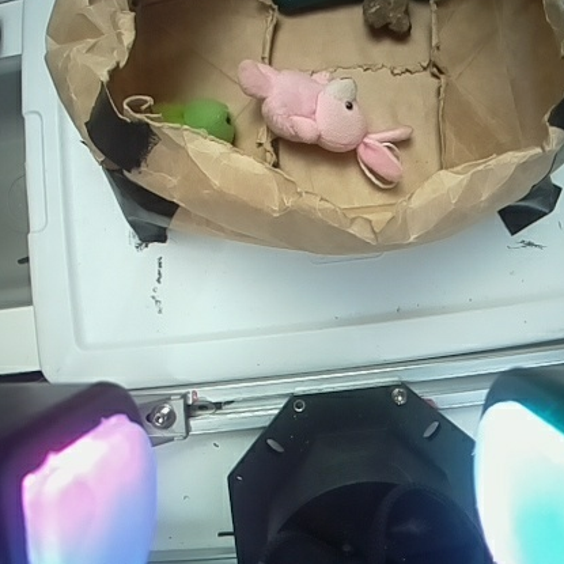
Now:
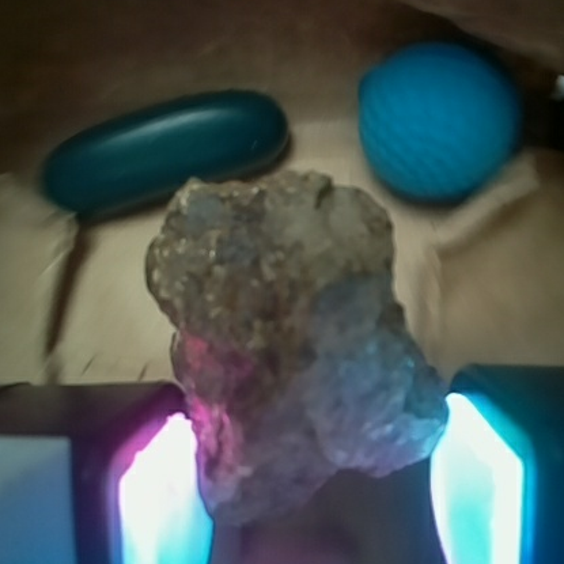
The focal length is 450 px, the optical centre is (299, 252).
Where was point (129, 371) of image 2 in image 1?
[303, 77]
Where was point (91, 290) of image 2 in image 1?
[280, 45]
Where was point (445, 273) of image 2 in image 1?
[436, 25]
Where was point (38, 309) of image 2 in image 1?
[257, 55]
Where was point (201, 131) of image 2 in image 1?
out of view
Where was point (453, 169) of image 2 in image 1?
out of view
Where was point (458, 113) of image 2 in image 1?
out of view
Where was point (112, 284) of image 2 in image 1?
[290, 42]
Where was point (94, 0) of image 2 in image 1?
out of view
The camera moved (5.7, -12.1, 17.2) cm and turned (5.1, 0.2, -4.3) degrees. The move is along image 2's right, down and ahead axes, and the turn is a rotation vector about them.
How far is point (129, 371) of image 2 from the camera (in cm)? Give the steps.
Same point in image 1: (303, 77)
Lens distortion: small
Without the rotation = (303, 77) rotated by (-5.1, -0.2, 4.3) degrees = (313, 122)
Parallax in y = 122 − 371 = -249 px
Pixels from centre = 122 − 252 = -130 px
Depth = (focal length × move down − pixels from centre × move ahead) ÷ parallax = (450 × (-12.1) − (-130) × 17.2) ÷ (-249) = (-5445 − (-2236)) ÷ (-249) = -3209 ÷ (-249) = 12.9 cm
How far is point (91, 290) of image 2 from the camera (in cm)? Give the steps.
Same point in image 1: (280, 45)
Lens distortion: small
Without the rotation = (280, 45) rotated by (-5.1, -0.2, 4.3) degrees = (293, 91)
Parallax in x = 293 − 91 = 202 px
Pixels from centre = 293 − 299 = -6 px
Depth = (focal length × move right − pixels from centre × move ahead) ÷ parallax = (450 × 5.7 − (-6) × 17.2) ÷ 202 = (2565 − (-103.2)) ÷ 202 = 2668.2 ÷ 202 = 13.2 cm
